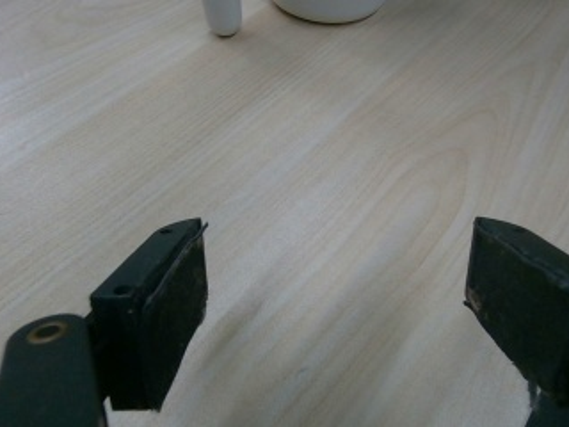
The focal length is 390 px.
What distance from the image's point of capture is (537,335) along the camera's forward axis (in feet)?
0.230

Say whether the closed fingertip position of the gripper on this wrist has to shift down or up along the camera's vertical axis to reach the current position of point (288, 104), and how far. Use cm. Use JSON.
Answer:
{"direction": "up", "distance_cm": 5.6}

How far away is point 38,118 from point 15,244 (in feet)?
0.196

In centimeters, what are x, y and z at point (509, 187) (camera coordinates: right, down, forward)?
(9.1, -1.0, 15.0)

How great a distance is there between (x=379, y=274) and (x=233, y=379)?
5.8 centimetres

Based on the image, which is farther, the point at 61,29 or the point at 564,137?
the point at 61,29

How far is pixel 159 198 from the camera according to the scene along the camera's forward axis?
14.7 centimetres

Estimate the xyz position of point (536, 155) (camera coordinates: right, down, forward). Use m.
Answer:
(0.108, -0.025, 0.159)

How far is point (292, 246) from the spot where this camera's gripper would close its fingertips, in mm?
28

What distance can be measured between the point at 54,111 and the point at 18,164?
29 mm

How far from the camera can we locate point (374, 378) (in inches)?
4.50

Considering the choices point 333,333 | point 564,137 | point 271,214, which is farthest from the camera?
point 564,137

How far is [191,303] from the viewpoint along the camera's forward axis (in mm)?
85

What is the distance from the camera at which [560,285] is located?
65 millimetres

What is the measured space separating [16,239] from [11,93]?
0.248ft

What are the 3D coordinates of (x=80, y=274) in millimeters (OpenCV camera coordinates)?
(-67, 20, 131)

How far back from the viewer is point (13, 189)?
0.149 m

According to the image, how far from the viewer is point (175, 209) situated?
0.144 metres

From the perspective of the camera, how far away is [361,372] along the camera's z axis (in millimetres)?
115

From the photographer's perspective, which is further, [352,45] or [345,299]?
[352,45]

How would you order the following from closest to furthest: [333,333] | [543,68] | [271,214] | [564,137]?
[333,333] < [271,214] < [564,137] < [543,68]

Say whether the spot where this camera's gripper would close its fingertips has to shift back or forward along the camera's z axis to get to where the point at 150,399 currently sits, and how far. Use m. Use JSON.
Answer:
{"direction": "back", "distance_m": 0.046}

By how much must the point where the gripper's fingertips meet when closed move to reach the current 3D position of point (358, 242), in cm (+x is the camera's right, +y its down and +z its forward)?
(1.0, 0.3, 2.5)

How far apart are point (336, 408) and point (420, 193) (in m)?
0.084

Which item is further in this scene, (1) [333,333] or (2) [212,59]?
(2) [212,59]

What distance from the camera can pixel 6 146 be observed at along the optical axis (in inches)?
6.26
